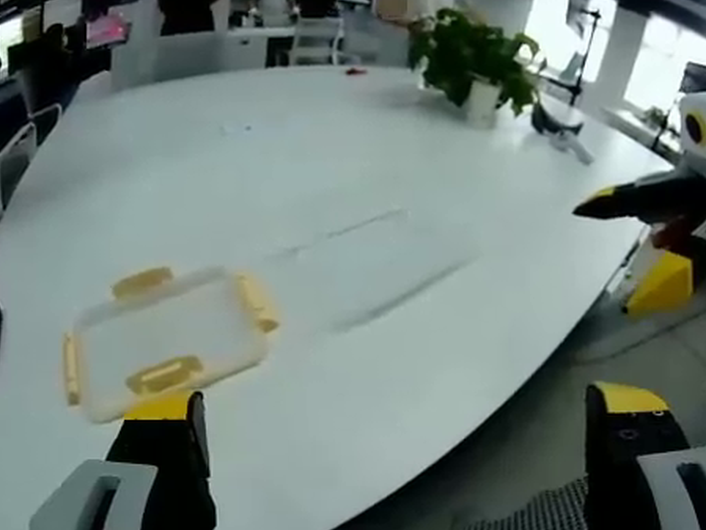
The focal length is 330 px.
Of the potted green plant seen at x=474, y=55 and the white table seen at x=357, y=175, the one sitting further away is the potted green plant.
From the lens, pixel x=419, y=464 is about 7.8 inches away.
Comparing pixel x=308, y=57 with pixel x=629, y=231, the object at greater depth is pixel x=308, y=57.
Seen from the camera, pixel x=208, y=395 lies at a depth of 8.6 inches.
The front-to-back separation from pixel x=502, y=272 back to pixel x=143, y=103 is 13.3 inches.
